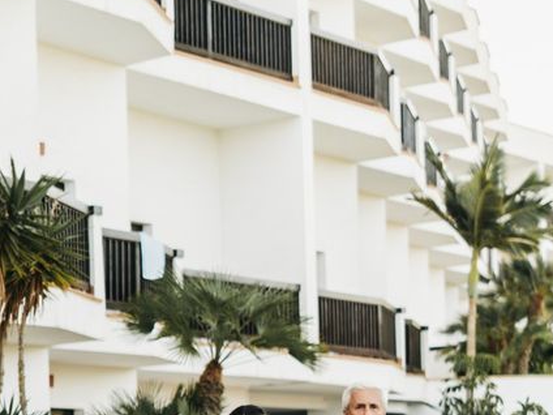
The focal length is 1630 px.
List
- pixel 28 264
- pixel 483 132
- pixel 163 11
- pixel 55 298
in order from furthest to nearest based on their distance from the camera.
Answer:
pixel 483 132
pixel 163 11
pixel 55 298
pixel 28 264

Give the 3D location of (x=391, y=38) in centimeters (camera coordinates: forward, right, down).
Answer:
(4154, 295, -431)

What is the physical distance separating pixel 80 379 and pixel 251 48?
727cm

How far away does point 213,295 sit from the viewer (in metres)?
20.1

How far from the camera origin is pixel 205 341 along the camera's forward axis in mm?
26409

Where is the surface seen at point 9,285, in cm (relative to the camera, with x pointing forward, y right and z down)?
(1731, -284, 83)

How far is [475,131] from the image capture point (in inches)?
2321

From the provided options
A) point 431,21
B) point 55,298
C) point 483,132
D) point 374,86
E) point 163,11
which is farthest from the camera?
point 483,132

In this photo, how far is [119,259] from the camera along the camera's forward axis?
2438 cm

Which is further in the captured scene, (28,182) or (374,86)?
(374,86)

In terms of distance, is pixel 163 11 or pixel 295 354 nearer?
pixel 295 354

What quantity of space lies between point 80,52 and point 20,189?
1004cm

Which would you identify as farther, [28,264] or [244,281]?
[244,281]

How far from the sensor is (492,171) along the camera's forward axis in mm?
34289

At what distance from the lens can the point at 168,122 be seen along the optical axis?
97.7 ft

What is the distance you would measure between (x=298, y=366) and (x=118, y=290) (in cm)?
603

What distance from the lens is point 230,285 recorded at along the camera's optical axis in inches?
838

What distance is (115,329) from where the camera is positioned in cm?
2385

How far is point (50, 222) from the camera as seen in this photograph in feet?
57.1

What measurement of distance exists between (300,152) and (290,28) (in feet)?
7.66

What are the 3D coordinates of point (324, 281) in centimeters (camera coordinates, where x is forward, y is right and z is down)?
(3406, 100, 154)

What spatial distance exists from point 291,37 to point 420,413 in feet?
32.5

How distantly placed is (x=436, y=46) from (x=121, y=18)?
2342cm
